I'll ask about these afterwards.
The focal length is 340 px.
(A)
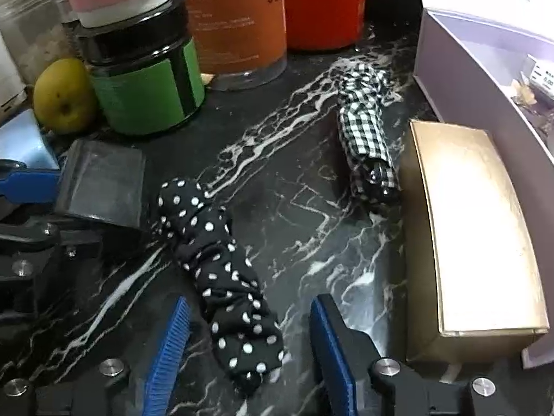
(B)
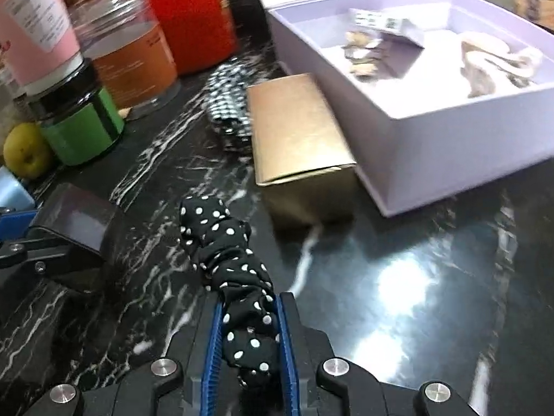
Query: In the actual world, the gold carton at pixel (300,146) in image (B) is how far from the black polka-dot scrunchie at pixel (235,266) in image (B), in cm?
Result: 6.8
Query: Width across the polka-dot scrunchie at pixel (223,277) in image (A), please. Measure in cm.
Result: 2.4
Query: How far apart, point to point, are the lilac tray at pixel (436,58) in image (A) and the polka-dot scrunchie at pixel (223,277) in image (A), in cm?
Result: 19.8
